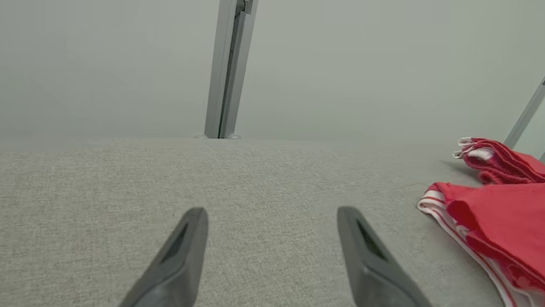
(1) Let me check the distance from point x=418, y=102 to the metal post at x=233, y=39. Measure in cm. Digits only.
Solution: 52.3
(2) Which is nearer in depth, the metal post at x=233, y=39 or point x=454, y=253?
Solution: point x=454, y=253
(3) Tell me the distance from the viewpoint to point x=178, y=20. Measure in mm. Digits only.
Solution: 559
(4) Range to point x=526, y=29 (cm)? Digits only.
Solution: 89.3
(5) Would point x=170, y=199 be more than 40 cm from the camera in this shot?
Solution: no
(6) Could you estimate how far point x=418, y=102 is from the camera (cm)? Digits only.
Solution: 86.8
